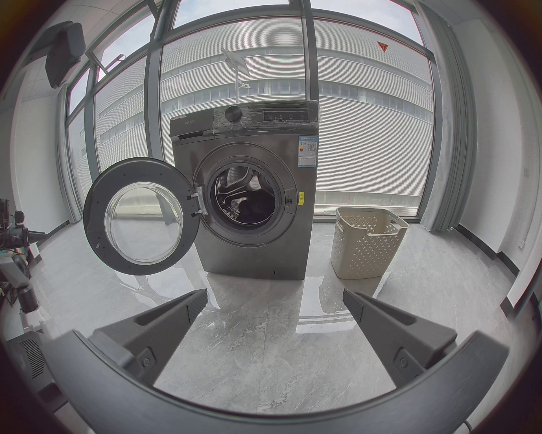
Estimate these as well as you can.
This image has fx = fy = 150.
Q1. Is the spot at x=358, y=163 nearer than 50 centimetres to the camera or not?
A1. No.

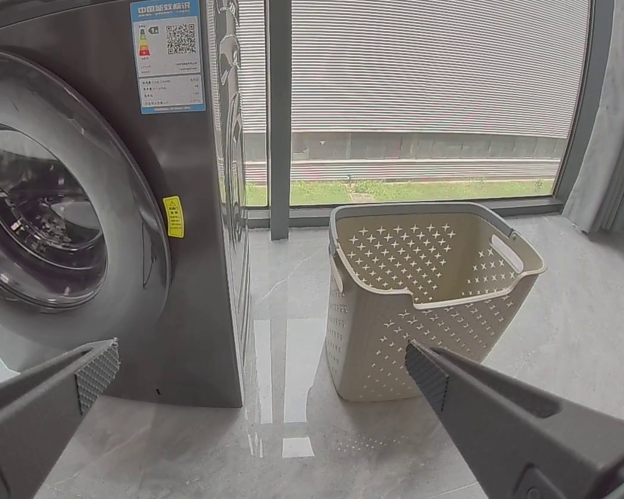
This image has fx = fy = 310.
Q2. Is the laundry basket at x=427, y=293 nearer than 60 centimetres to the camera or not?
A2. No.

